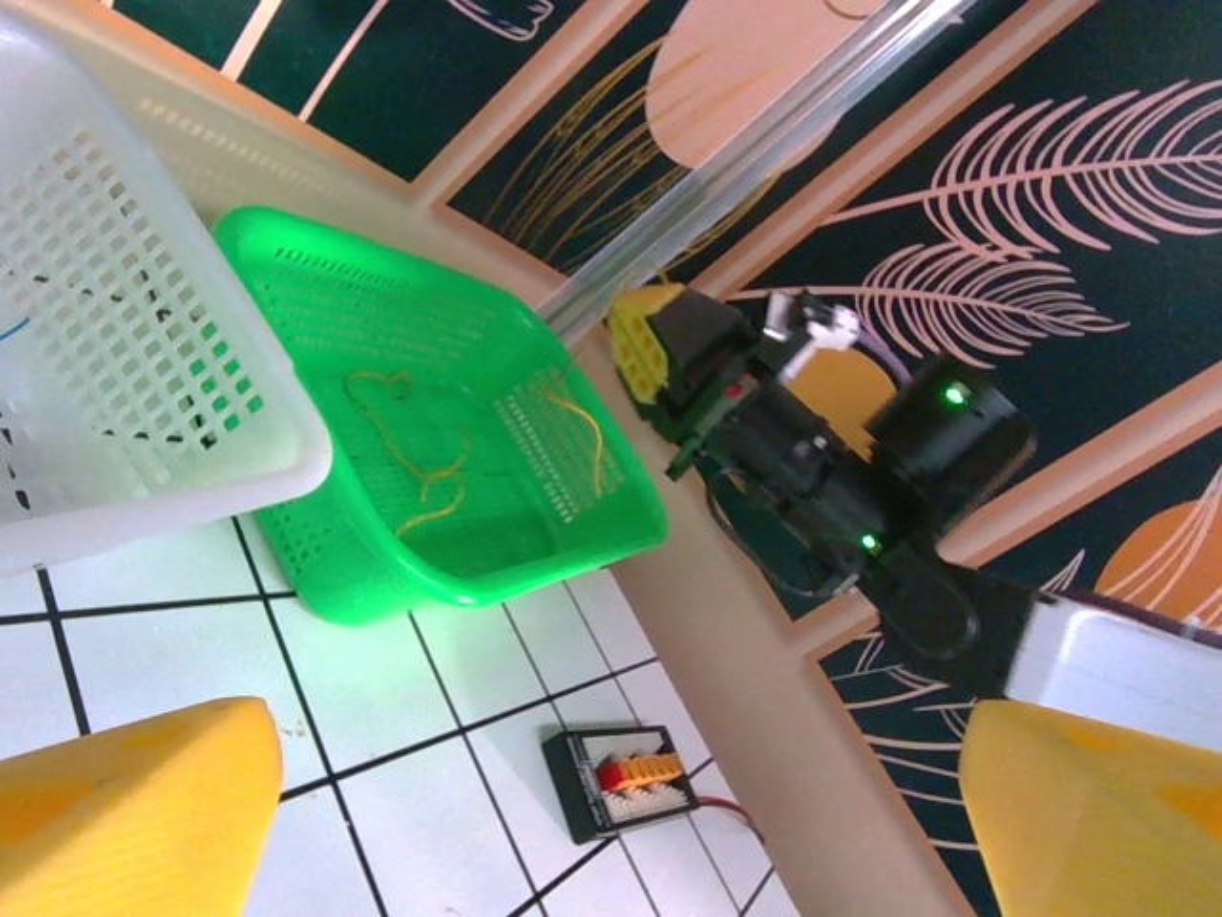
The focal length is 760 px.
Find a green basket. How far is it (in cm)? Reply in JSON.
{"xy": [464, 381], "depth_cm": 69.7}
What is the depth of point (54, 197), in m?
0.356
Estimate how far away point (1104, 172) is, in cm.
63.5
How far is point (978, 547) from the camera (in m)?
0.659
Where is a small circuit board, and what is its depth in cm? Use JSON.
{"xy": [621, 778], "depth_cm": 50.3}
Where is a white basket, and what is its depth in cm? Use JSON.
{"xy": [159, 411], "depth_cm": 34.6}
